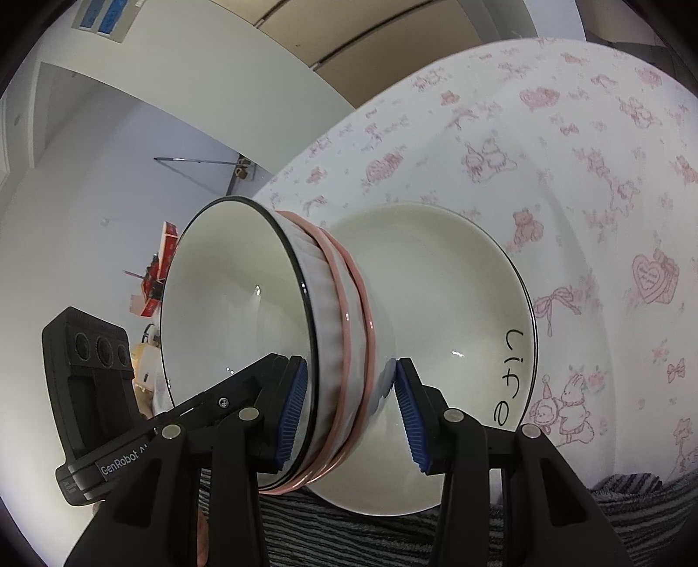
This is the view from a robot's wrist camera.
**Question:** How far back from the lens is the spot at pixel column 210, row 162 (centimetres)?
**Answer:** 250.7 centimetres.

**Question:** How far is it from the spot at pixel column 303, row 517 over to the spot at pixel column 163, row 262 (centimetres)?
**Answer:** 57.8 centimetres.

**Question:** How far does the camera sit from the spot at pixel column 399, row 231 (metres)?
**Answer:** 0.187 metres.

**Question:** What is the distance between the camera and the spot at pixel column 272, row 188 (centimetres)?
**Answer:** 41.7 centimetres.

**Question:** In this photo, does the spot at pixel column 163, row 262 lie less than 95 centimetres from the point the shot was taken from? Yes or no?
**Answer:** Yes.

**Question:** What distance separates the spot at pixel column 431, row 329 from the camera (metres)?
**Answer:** 0.171 metres.

